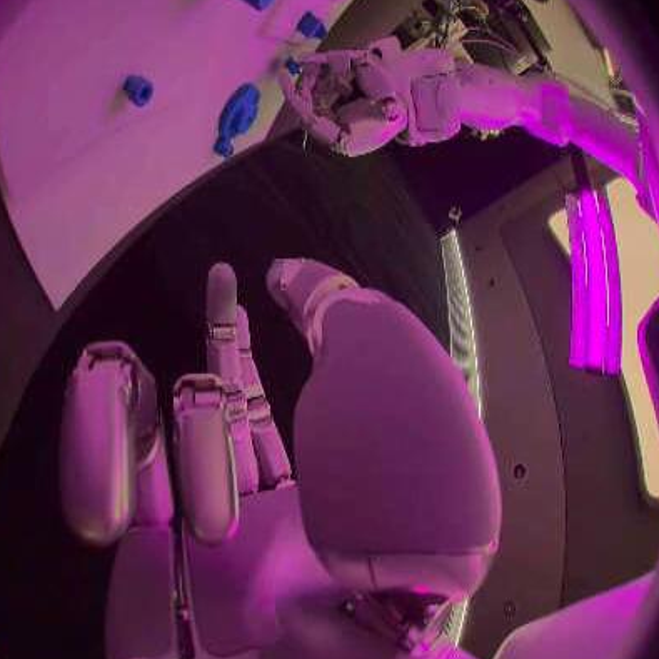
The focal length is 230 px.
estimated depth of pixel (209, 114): 17.6 centimetres
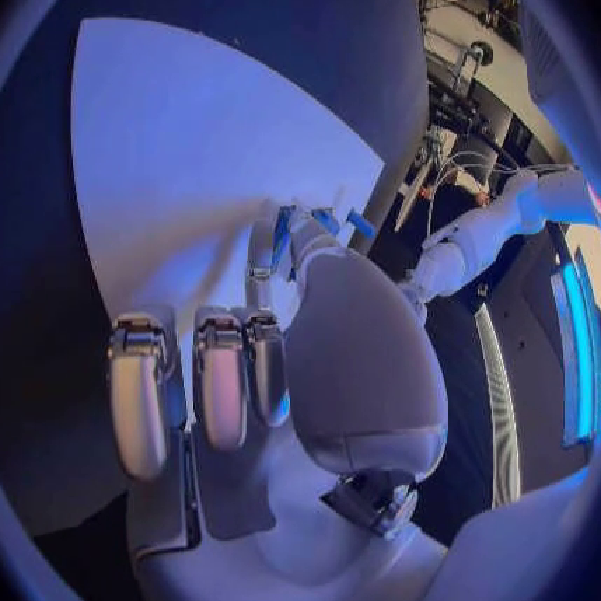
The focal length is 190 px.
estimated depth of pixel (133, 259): 7.1 centimetres
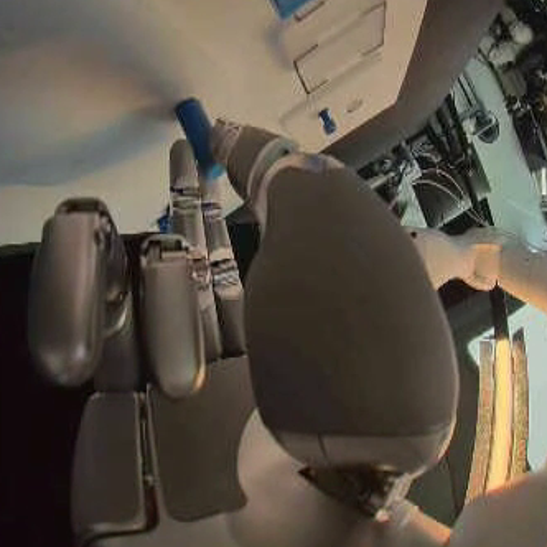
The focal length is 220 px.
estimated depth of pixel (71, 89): 6.5 centimetres
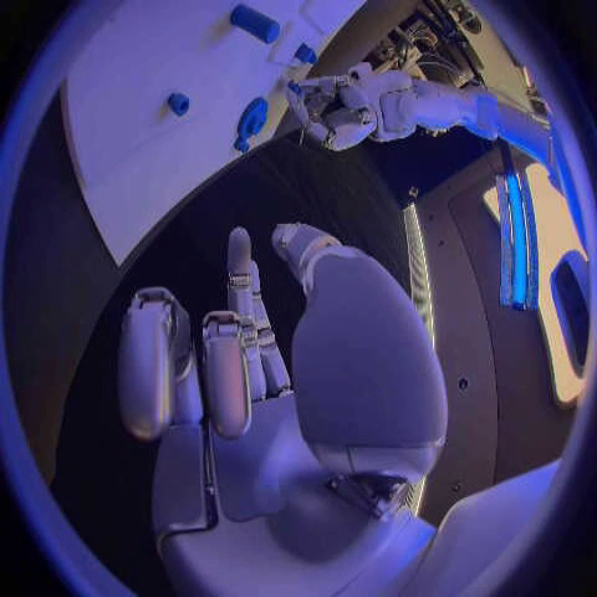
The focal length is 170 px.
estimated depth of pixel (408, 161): 203.5 centimetres
